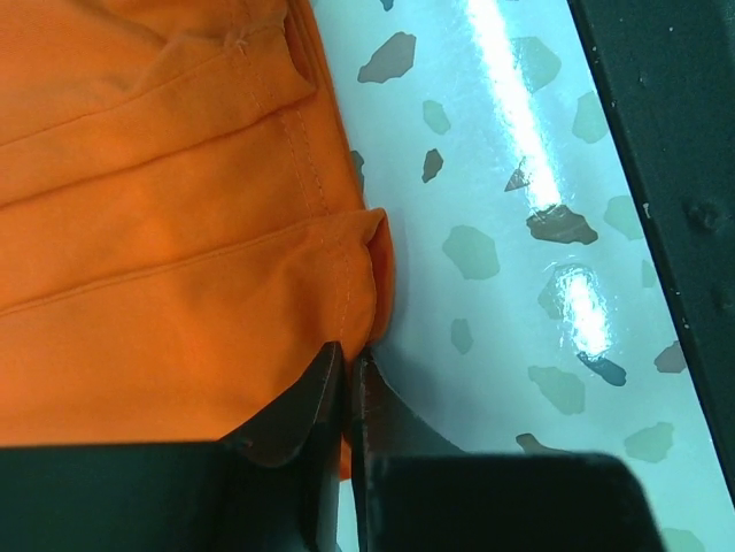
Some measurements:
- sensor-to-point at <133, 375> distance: 162 mm.
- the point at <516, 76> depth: 134 mm.
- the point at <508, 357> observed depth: 143 mm.
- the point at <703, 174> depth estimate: 125 mm.
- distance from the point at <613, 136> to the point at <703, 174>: 26 mm.
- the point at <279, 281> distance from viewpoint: 150 mm.
